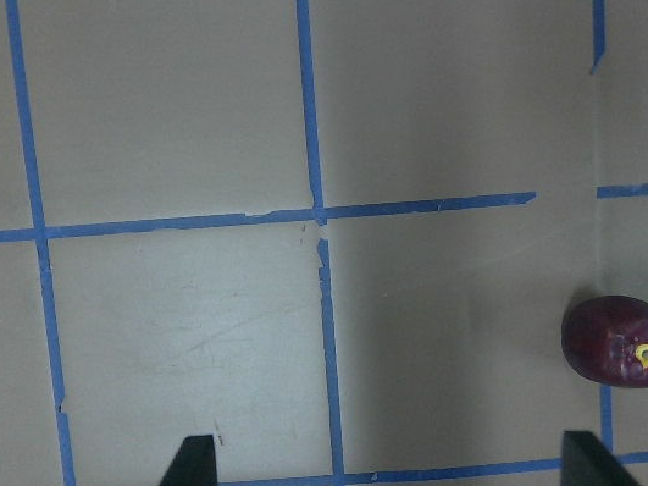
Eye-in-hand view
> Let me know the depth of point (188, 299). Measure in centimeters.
49.5 centimeters.
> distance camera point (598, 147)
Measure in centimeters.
46.9 centimeters.
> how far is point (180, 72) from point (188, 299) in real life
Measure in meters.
0.193 meters.
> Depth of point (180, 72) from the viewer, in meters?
0.474 meters.
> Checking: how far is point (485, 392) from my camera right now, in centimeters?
49.6 centimeters.
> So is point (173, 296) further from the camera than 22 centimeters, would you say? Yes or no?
Yes.
